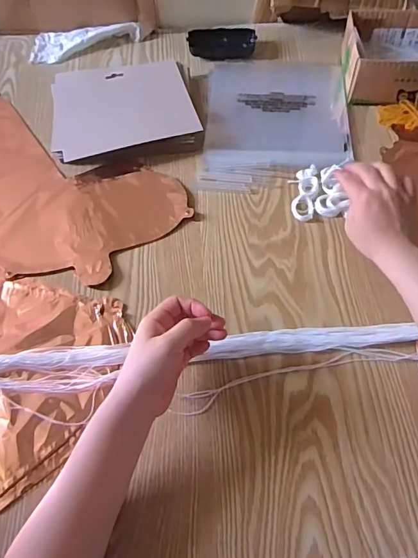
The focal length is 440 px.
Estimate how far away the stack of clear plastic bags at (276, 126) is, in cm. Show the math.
Edge pixels: (205, 126), (349, 126)
Actual size ~ 21.4 cm
Apparent size = 349 - 205 = 144 px
Depth = focal length * actual size / apparent size = 440 * 21.4 / 144 = 65.4 cm
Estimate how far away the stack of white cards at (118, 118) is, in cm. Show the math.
Edge pixels: (50, 141), (194, 107)
Actual size ~ 21.1 cm
Apparent size = sqrt((194 - 50)**2 + (141 - 107)**2) = 148 px
Depth = focal length * actual size / apparent size = 440 * 21.1 / 148 = 62.7 cm
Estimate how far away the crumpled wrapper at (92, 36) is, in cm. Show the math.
Edge pixels: (31, 50), (146, 35)
Actual size ~ 19.2 cm
Apparent size = sqrt((146 - 31)**2 + (50 - 35)**2) = 116 px
Depth = focal length * actual size / apparent size = 440 * 19.2 / 116 = 72.8 cm
